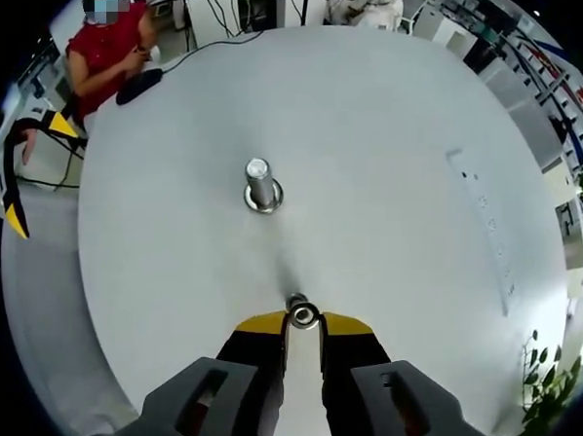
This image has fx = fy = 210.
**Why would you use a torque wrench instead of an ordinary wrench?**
A torque wrench lets you tighten a fastener to a set torque, so it is neither too loose nor too tight.

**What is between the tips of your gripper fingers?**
A small, round, shiny metal part is between my fingertips.

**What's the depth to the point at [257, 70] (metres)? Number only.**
0.276

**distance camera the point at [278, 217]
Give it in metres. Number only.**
0.204

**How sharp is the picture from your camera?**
Somewhat soft and grainy

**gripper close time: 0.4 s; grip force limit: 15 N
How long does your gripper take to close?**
My gripper takes 0.4 s to close.

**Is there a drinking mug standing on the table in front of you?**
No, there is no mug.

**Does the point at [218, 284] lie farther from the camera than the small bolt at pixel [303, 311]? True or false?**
True

